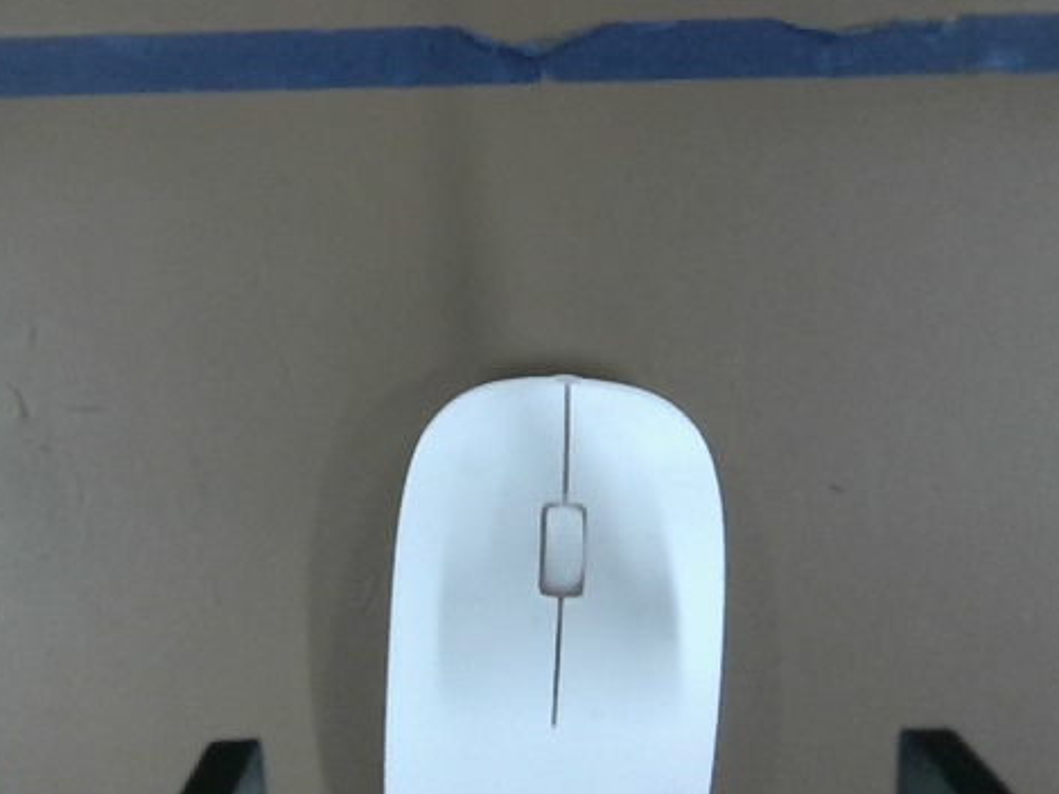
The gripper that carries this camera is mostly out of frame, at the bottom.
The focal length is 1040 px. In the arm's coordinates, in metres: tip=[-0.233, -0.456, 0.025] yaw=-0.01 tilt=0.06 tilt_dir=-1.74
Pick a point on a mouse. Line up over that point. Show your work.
Mouse: pixel (554, 634)
Going straight down, the gripper lands at: (567, 695)
Error right in the picture ~ -0.003 m
Error up in the picture ~ 0.012 m
Picture right, in the arm's axes = (cos(yaw), sin(yaw)) = (cos(-0.01), sin(-0.01)) = (1.000, -0.010)
Picture up, in the arm's axes = (-sin(yaw), cos(yaw)) = (0.010, 1.000)
Move = error right * picture right + error up * picture up = -0.003 * (1.000, -0.010) + 0.012 * (0.010, 1.000) = (-0.003, 0.012) m
Goal = tip + move = (-0.233, -0.456) + (-0.003, 0.012) = (-0.236, -0.444) m
Length of the move = sqrt((-0.003)**2 + 0.012**2) = 0.012 m
Lined up before the move (within 0.02 m)? 0.012 < 0.02, so yes
